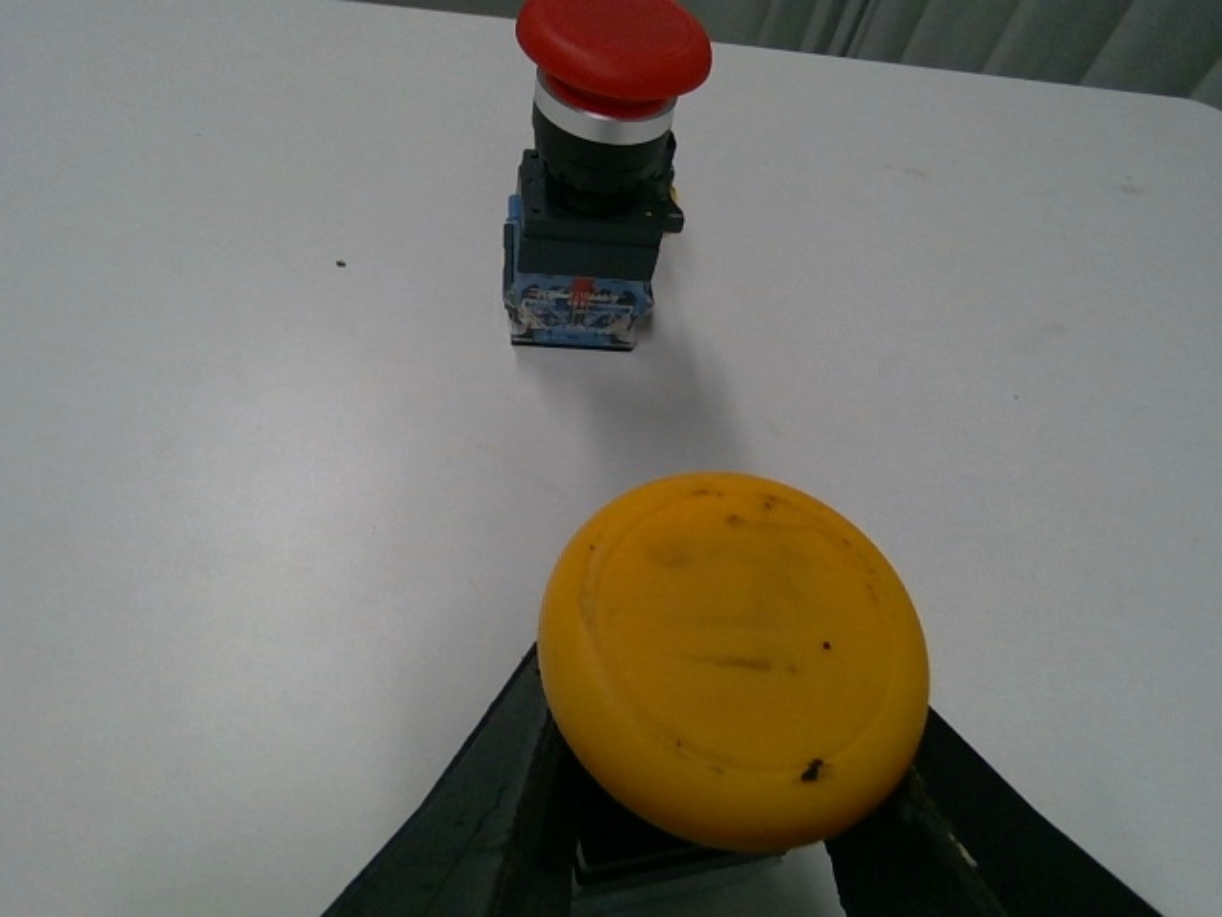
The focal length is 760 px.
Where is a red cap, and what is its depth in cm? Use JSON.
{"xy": [617, 58], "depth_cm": 13.6}
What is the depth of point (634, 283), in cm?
17.8
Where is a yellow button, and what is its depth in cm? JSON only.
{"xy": [736, 663], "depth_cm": 6.7}
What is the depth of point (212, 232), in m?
0.195
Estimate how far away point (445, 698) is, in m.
0.139
